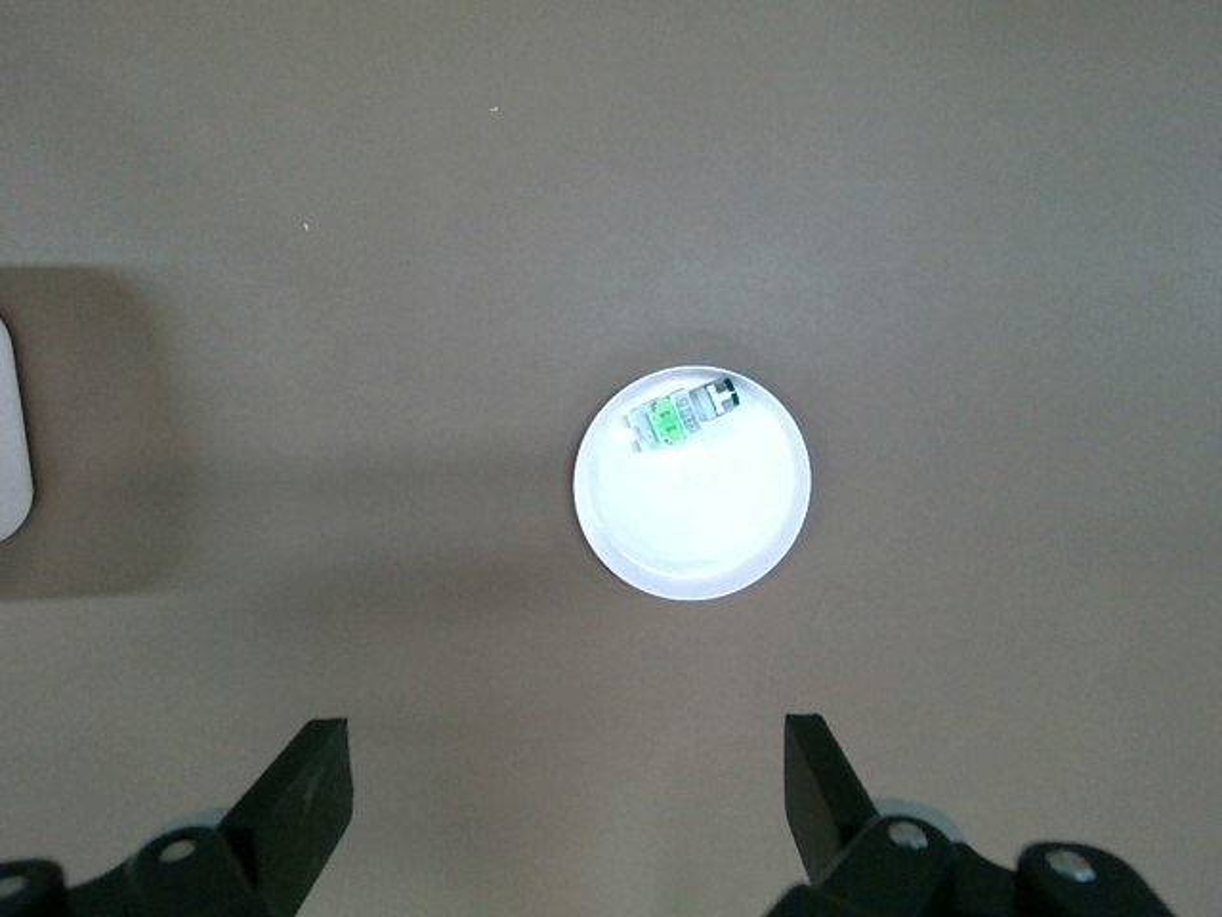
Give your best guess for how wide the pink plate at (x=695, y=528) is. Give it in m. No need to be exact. 0.18 m
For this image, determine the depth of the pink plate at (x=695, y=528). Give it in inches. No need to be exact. 23 in
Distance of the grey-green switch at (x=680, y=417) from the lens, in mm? 553 mm
